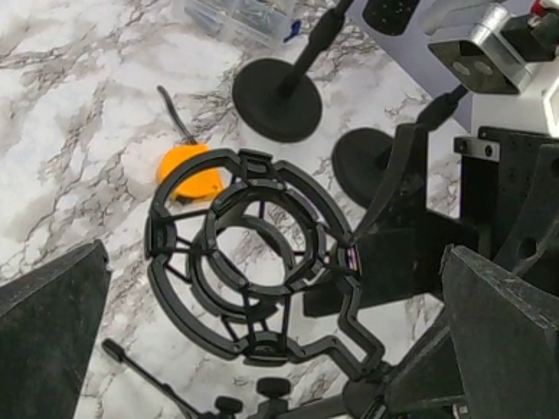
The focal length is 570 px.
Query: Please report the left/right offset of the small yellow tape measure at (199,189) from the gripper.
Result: left: 88 mm
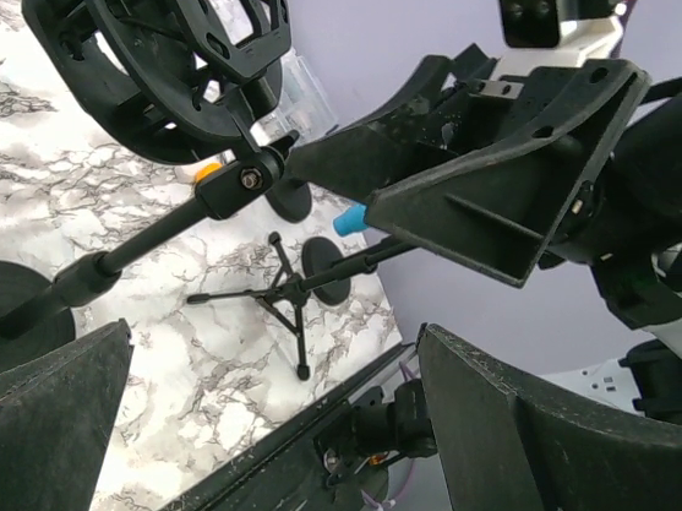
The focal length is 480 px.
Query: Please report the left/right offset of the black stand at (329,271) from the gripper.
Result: right: 47 mm
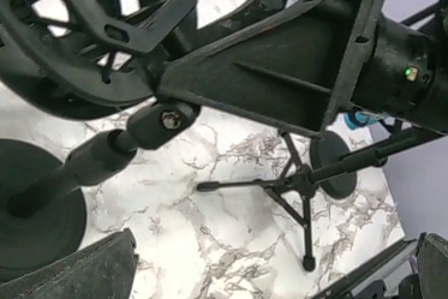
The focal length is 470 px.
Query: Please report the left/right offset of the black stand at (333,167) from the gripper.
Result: right: 49 mm
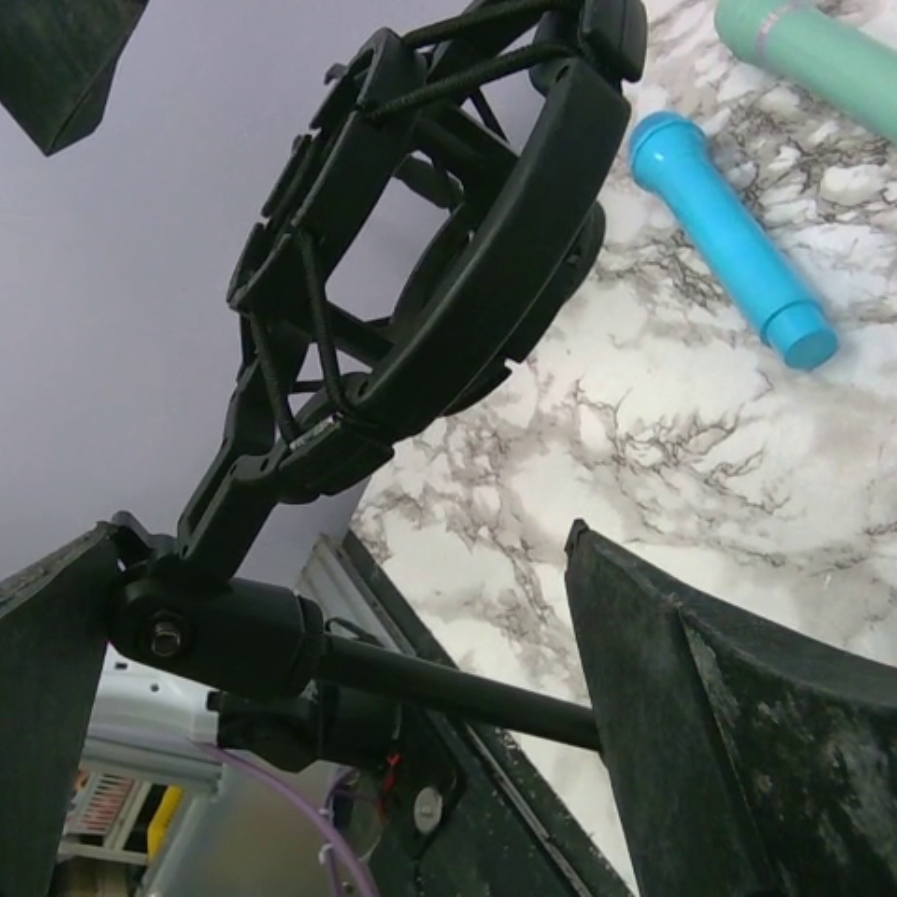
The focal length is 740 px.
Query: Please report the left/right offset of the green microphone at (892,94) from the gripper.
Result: right: 253 mm
